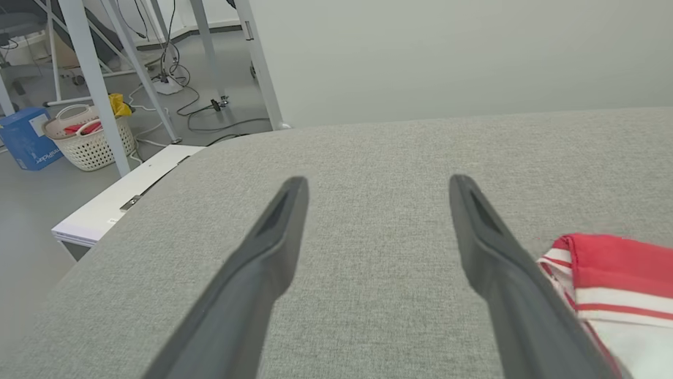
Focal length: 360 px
Question: Report the depth value at the point at (653,123). [millimeters] Number only.
Answer: 339

Question: Depth comparison between the point at (657,74) and the point at (42,14): which is farther?
Answer: point at (42,14)

Question: Which one is deeper in the image, the point at (229,351) or the point at (519,177)?
Answer: point at (519,177)

